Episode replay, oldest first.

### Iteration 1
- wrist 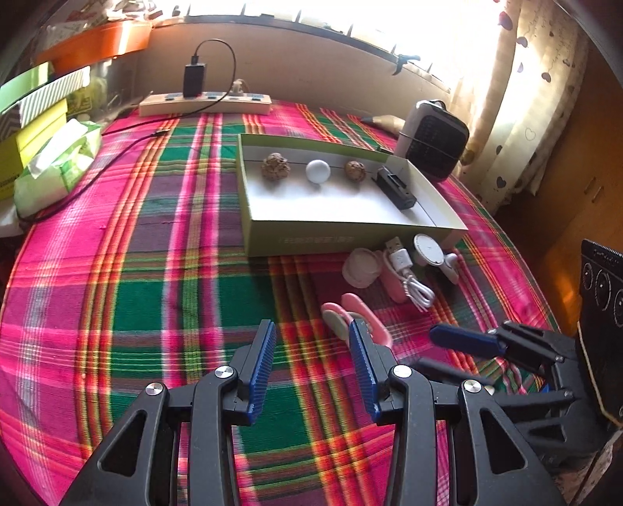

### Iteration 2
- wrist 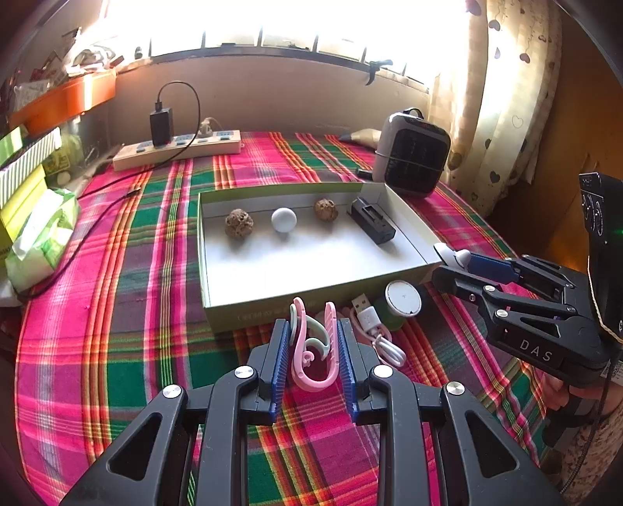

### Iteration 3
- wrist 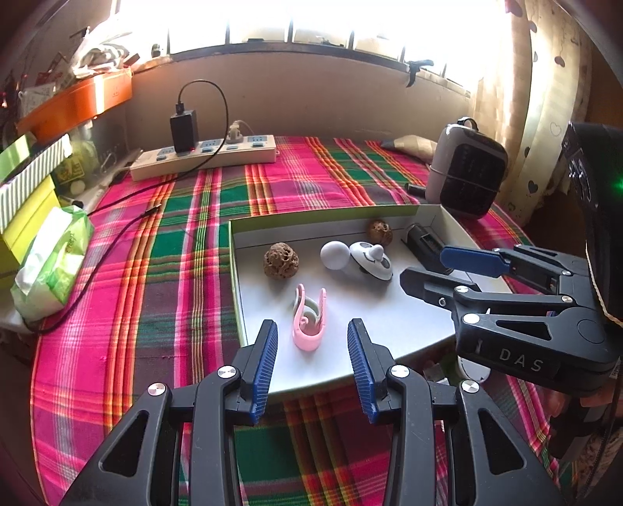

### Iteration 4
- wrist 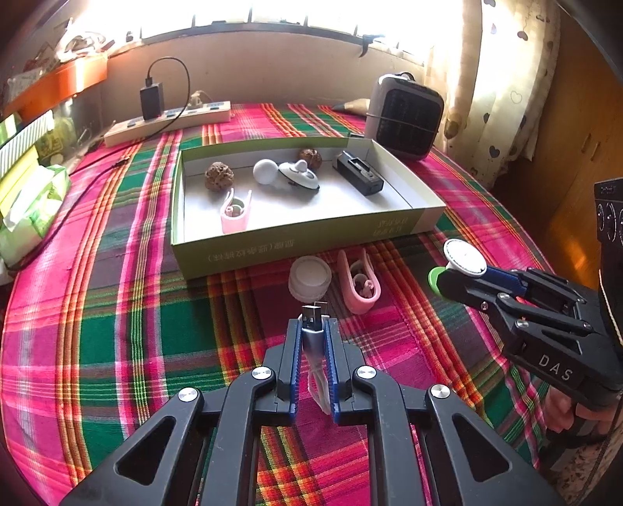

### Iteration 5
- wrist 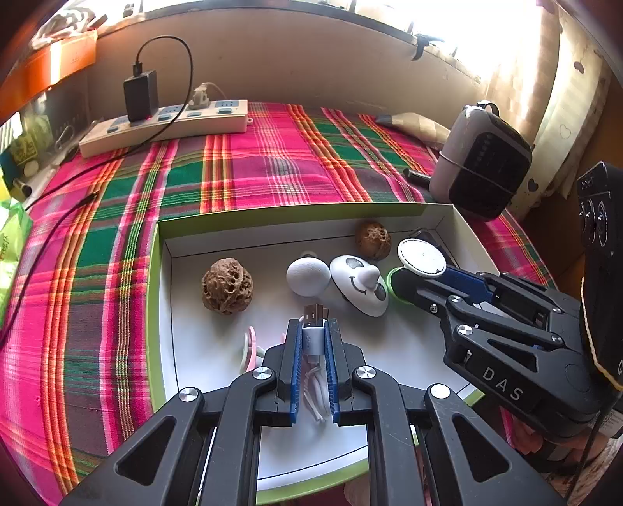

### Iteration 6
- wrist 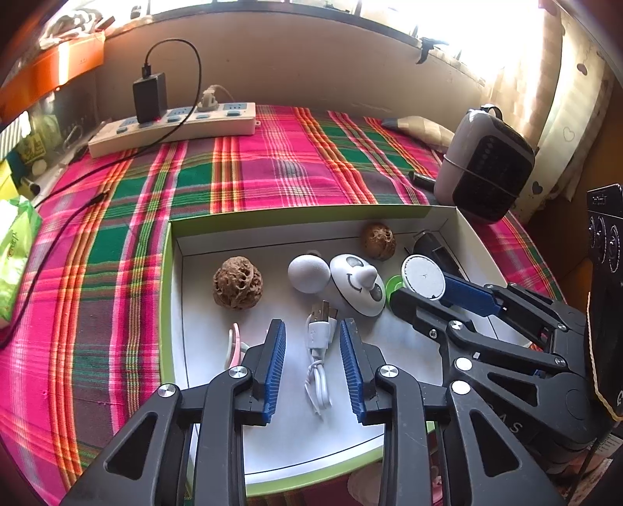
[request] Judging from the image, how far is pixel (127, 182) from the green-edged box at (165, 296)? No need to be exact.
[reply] approx. 18 cm
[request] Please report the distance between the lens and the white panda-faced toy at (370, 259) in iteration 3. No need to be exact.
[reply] approx. 20 cm
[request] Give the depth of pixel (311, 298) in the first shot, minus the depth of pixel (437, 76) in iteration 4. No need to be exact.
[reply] -24 cm
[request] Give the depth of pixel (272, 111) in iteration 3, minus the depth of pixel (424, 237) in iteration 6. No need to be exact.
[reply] 28 cm
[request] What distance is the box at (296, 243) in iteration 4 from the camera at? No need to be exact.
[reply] approx. 17 cm
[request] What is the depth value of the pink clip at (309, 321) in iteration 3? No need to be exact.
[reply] approx. 17 cm
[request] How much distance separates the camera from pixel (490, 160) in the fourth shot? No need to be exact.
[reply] approx. 68 cm
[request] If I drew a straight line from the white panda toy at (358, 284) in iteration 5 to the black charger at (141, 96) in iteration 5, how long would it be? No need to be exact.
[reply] approx. 34 cm
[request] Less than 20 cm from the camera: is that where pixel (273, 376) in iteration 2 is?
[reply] yes
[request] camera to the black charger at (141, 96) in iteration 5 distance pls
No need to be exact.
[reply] approx. 19 cm
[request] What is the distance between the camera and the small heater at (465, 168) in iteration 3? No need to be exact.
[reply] approx. 25 cm
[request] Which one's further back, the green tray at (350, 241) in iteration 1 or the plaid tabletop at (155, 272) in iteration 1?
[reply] the green tray
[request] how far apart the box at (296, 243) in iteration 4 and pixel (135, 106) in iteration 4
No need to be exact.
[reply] approx. 60 cm
